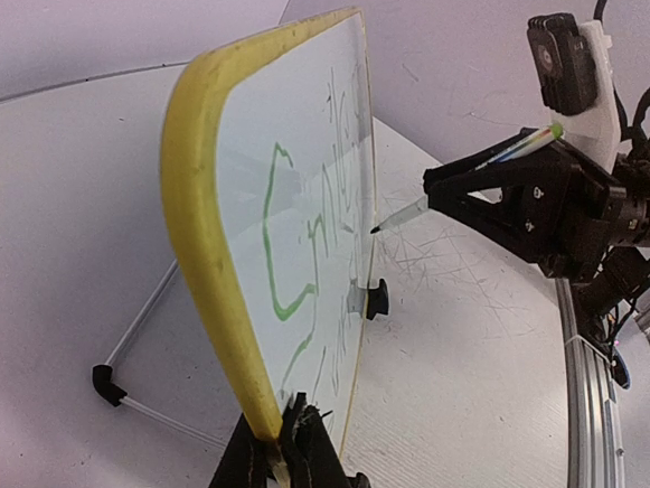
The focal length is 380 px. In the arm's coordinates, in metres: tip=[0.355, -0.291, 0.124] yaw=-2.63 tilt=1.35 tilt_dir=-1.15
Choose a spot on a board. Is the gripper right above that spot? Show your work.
Board: at (267, 150)
Where the gripper would land: (283, 420)
Gap right in the picture ~ -0.026 m
Gap up in the picture ~ 0.028 m
Picture right, in the arm's axes = (cos(yaw), sin(yaw)) = (cos(-2.63), sin(-2.63)) = (-0.872, -0.490)
Picture up, in the arm's axes = (-sin(yaw), cos(yaw)) = (0.490, -0.872)
Move = gap right * picture right + gap up * picture up = -0.026 * (-0.872, -0.490) + 0.028 * (0.490, -0.872) = (0.036, -0.012) m
New position = tip + move = (0.355, -0.291) + (0.036, -0.012) = (0.391, -0.303) m
Length of the move = sqrt(0.036**2 + (-0.012)**2) = 0.038 m
Lined up (within 0.02 m)? 0.038 >= 0.02, so no
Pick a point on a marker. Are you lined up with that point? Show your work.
Marker: at (542, 138)
Where the gripper would land: (283, 420)
Gap right in the picture ~ 0.131 m
Gap up in the picture ~ 0.134 m
Picture right, in the arm's axes = (cos(yaw), sin(yaw)) = (cos(-2.63), sin(-2.63)) = (-0.872, -0.490)
Picture up, in the arm's axes = (-sin(yaw), cos(yaw)) = (0.490, -0.872)
Move = gap right * picture right + gap up * picture up = 0.131 * (-0.872, -0.490) + 0.134 * (0.490, -0.872) = (-0.049, -0.181) m
New position = tip + move = (0.355, -0.291) + (-0.049, -0.181) = (0.306, -0.472) m
Length of the move = sqrt((-0.049)**2 + (-0.181)**2) = 0.188 m
Lined up (within 0.02 m)? 0.188 >= 0.02, so no
